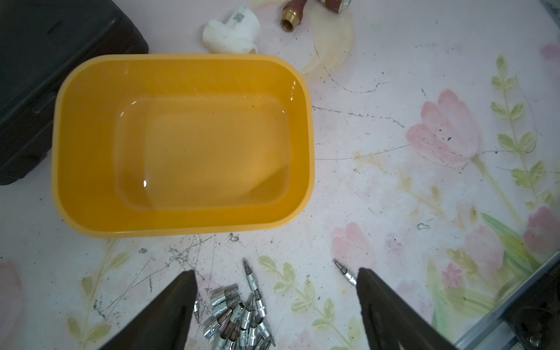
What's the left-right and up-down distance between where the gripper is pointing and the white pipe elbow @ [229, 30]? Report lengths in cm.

Left by 5.5 centimeters and up by 12.2 centimeters.

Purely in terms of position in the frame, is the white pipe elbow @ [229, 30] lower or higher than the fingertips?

Higher.

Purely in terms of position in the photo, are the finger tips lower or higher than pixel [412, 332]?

Higher.

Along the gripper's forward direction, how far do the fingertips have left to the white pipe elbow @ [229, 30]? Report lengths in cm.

21.5 centimeters.

